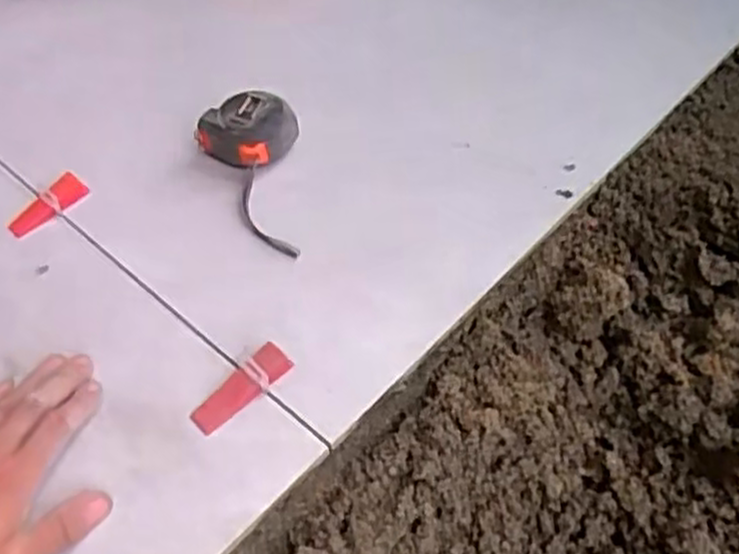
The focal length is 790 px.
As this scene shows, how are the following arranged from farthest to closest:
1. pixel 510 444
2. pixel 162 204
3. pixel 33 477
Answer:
pixel 162 204 → pixel 510 444 → pixel 33 477

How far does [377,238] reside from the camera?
603mm

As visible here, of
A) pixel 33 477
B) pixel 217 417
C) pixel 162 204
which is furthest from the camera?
pixel 162 204

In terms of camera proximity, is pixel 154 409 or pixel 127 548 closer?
pixel 127 548

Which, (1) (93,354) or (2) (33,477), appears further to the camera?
(1) (93,354)

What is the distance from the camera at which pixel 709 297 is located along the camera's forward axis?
60.7cm

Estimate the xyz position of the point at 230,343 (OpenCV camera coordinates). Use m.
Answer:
(-0.098, 0.047, 0.551)

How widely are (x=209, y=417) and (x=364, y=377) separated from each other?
10.6 centimetres

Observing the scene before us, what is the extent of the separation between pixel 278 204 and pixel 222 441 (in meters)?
0.205

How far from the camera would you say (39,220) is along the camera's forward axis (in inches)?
24.84

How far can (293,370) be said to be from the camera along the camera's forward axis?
534 millimetres

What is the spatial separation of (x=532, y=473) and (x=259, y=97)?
14.22 inches

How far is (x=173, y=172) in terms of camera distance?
67.6 centimetres

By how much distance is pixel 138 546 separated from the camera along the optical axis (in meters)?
0.464

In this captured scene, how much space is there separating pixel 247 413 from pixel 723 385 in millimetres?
334

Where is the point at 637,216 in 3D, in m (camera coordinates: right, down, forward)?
(0.212, -0.048, 0.635)

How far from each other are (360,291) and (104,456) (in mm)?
208

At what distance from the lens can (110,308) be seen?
1.887 feet

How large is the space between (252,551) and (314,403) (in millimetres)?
101

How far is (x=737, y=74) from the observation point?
0.700 m

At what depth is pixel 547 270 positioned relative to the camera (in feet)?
2.036

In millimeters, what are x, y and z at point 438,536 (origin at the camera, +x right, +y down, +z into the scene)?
(47, 177, 540)

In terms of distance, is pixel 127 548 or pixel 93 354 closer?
pixel 127 548
